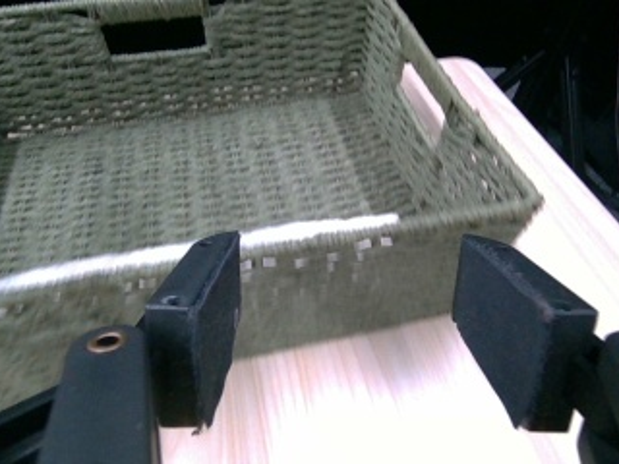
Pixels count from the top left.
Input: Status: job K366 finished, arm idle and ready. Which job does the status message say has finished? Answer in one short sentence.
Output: The finished job is K366.
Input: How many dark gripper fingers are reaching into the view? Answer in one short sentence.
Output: There are two gripper fingers.
Input: Work out how far point <109, 174> is from the camera's viewpoint. Measure in cm. Number only.
Output: 36.4
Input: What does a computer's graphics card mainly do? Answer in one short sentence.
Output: It produces the images shown on the screen.
Input: Tell me which of point <426, 213> and the basket seen at <186, 145> sits nearer to the lens.
Output: point <426, 213>
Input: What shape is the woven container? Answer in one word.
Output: Rectangular
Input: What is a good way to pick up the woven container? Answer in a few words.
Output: Hold its rim and lift gently.
